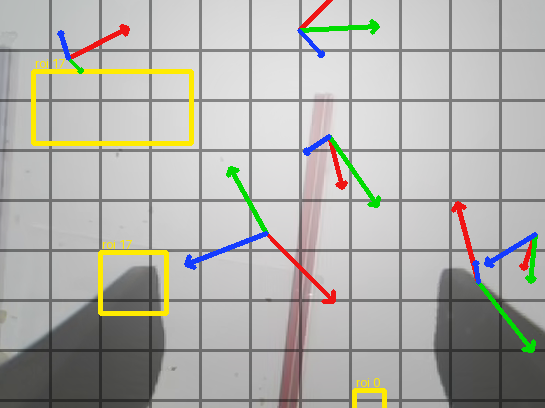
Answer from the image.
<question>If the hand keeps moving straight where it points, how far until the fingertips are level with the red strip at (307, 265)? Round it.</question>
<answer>About 15 centimeters.</answer>
